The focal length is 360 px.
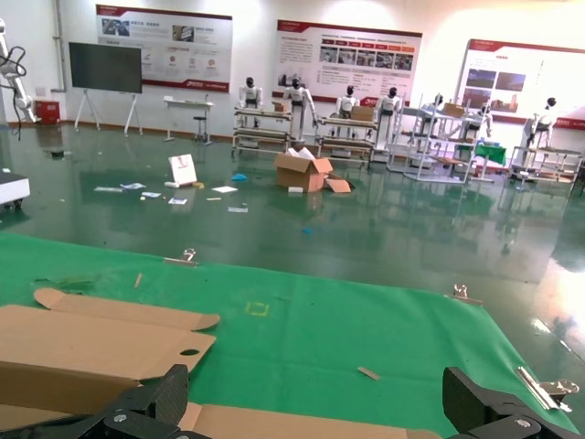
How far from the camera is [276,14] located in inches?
185.73

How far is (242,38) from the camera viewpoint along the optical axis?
15.860 ft

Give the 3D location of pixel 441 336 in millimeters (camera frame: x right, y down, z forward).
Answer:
(246, 192, 598)

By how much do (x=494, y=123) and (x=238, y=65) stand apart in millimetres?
3469

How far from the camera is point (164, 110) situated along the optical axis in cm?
524.9

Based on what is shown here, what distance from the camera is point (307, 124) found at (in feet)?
16.702

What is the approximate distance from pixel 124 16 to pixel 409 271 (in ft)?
16.501

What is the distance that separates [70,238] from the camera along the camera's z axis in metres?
2.480

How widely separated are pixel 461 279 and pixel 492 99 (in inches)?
118.97

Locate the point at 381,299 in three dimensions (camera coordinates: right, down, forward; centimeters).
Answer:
(17.0, 15.1, 69.6)

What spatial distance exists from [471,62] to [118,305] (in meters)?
4.945

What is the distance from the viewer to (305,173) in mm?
4096

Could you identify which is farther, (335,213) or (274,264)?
(335,213)

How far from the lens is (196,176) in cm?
416.9

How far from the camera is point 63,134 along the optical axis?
202.06 inches

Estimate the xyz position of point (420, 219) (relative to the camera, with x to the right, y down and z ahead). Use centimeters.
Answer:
(125.5, -1.9, 357.7)

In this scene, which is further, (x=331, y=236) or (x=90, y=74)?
(x=90, y=74)

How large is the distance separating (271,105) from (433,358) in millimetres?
4956

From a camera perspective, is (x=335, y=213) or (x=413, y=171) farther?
(x=413, y=171)

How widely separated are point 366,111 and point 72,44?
13.840 ft

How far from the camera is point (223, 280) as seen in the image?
0.716 meters

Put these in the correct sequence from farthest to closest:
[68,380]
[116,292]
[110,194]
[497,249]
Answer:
[110,194]
[497,249]
[116,292]
[68,380]

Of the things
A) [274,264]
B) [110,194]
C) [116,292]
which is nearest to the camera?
[116,292]
